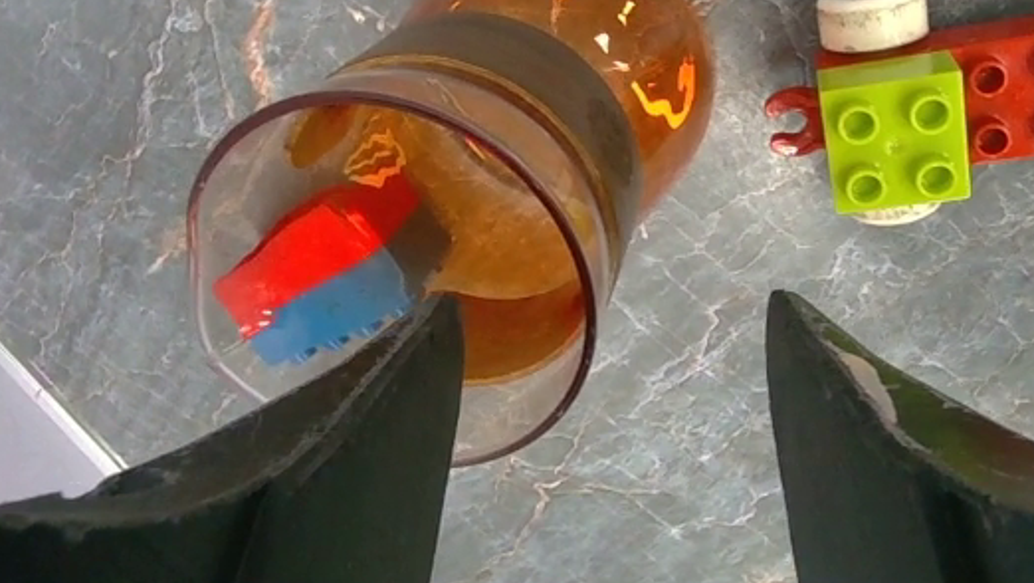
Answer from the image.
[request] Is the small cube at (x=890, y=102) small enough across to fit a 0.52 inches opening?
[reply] no
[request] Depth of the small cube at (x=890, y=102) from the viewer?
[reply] 7.7 inches
